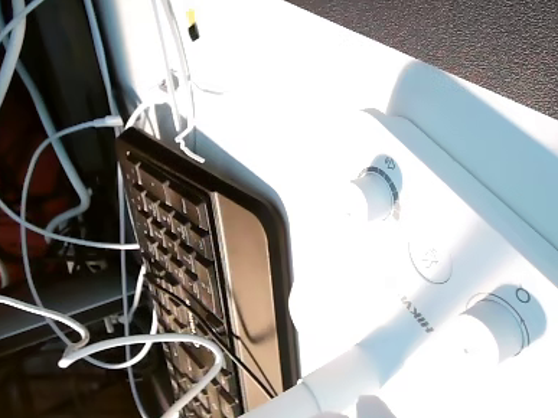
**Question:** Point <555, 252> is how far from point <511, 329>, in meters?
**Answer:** 0.017 meters

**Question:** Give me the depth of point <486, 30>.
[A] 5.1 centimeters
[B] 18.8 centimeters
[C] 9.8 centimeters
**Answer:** [C] 9.8 centimeters

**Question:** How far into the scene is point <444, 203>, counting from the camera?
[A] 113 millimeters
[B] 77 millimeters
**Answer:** [A] 113 millimeters

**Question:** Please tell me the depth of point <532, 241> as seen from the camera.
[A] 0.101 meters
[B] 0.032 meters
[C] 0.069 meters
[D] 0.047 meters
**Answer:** [A] 0.101 meters

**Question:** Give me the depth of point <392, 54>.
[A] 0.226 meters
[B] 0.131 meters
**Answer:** [B] 0.131 meters

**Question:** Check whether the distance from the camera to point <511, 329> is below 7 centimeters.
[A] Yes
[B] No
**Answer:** [B] No

